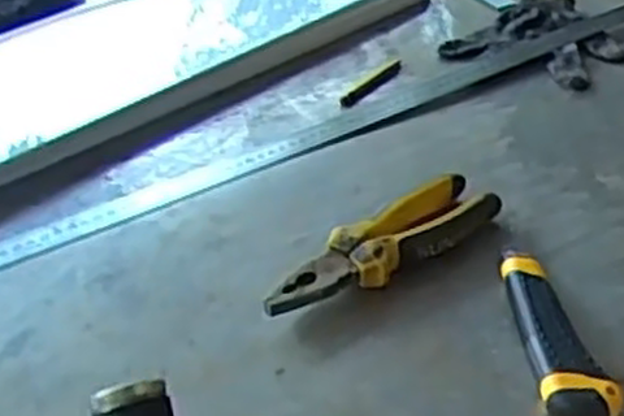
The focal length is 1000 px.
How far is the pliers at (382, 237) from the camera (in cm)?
67.9
